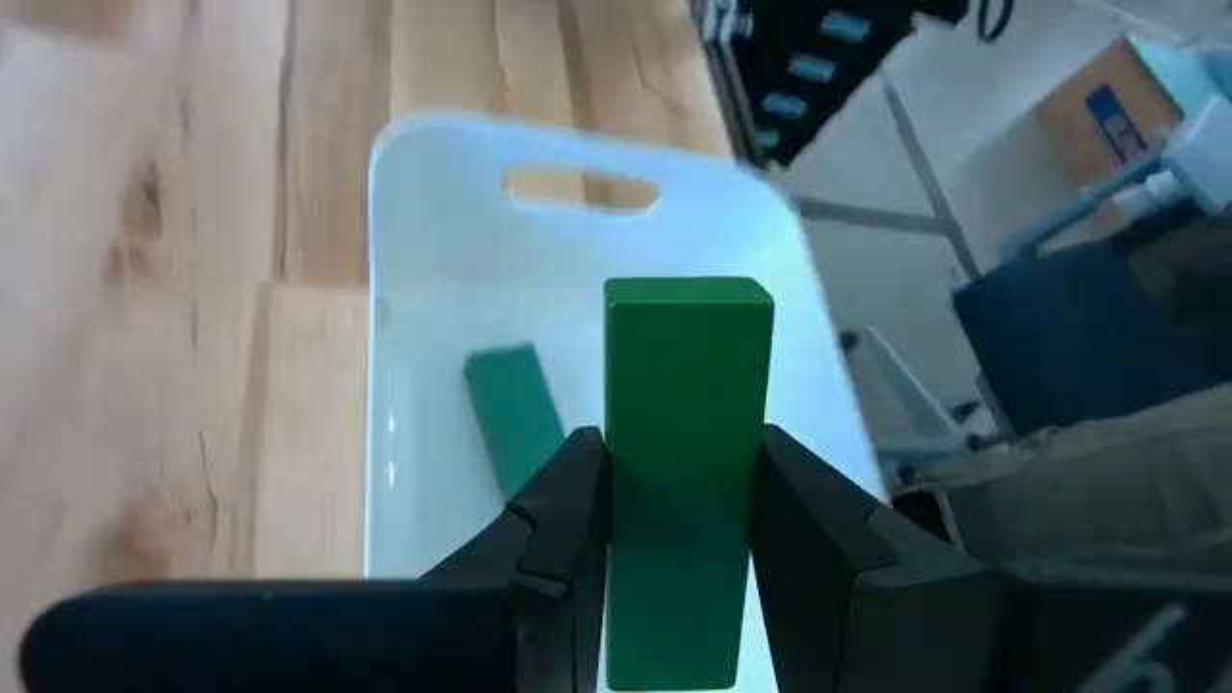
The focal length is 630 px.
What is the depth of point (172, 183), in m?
0.226
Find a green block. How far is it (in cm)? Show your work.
Position in the image: (507, 385)
Endpoints: (482, 429), (553, 405)
Apparent size = sqrt((553 - 482)^2 + (429 - 405)^2) = 75 px
Physical size: about 2.6 cm
Depth = focal length * physical size / apparent size = 630 * 2.6 / 75 = 21.8 cm
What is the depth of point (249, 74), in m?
0.259
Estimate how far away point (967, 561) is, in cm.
6.5
